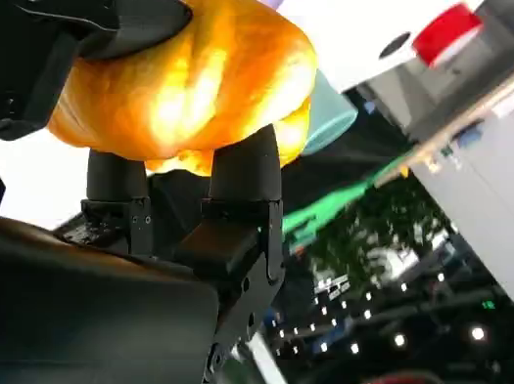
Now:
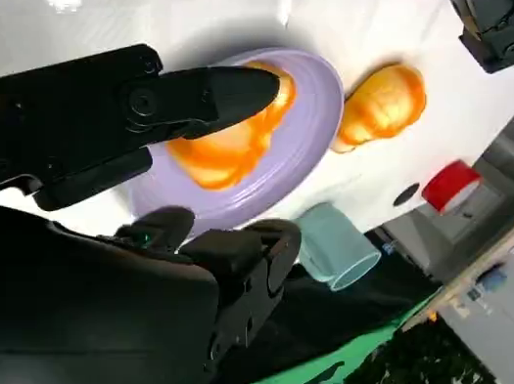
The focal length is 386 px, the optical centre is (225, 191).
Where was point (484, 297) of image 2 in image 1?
[456, 153]
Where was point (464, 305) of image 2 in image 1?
[436, 161]
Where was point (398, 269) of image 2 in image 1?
[377, 127]
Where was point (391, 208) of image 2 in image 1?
[376, 61]
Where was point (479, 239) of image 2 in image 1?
[462, 96]
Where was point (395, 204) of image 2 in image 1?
[381, 56]
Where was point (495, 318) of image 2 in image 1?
[463, 172]
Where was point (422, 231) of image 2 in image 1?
[406, 88]
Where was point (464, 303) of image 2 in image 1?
[437, 159]
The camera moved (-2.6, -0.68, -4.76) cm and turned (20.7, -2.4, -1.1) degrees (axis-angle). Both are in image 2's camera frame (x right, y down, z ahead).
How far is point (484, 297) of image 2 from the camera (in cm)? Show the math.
In image 1: (456, 153)
Lens distortion: small
Without the rotation = (456, 153) rotated by (-20.7, 2.4, 1.1) degrees = (486, 301)
Parallax in y = 301 - 297 = 4 px, too small to triangulate
Estimated depth ≈ 214.5 cm
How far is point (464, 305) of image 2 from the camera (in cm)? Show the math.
In image 1: (436, 161)
Lens distortion: small
Without the rotation = (436, 161) rotated by (-20.7, 2.4, 1.1) degrees = (466, 309)
Parallax in y = 309 - 305 = 4 px, too small to triangulate
Estimated depth ≈ 227.3 cm
